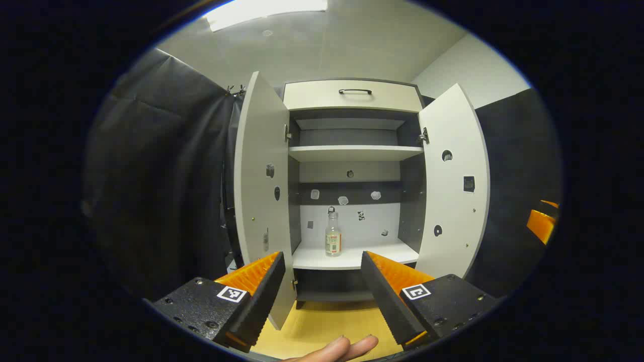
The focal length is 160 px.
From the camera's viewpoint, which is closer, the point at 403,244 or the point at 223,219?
the point at 403,244

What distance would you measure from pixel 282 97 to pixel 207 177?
0.568 metres

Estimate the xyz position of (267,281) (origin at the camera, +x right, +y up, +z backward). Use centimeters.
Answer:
(-3.8, -8.1, -9.2)

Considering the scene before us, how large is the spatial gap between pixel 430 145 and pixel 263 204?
19.96 inches

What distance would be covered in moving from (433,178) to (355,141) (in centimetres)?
41.9

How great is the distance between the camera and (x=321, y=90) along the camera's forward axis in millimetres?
465

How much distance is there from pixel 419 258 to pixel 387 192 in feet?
1.250

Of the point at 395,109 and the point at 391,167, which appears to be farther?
the point at 391,167

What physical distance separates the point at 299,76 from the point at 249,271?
2.218m

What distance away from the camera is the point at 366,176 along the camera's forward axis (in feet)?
2.359

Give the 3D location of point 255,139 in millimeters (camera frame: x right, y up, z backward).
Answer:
(-126, 98, -283)

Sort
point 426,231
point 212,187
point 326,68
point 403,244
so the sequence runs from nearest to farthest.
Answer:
point 426,231
point 403,244
point 212,187
point 326,68

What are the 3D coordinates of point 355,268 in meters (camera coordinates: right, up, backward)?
(0.119, -0.328, -0.467)

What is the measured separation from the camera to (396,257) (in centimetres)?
49.8

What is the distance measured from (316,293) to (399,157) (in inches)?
28.83

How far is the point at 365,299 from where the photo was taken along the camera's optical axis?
44.7 cm

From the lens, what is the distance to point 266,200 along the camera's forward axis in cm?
33.5

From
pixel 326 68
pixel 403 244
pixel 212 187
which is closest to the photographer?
pixel 403 244

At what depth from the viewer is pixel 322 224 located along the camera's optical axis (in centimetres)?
73.0

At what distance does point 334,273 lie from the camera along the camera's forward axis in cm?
67.5

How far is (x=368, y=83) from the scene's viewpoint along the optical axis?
1.487 ft

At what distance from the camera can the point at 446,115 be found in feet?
0.977

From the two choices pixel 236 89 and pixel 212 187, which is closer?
pixel 212 187
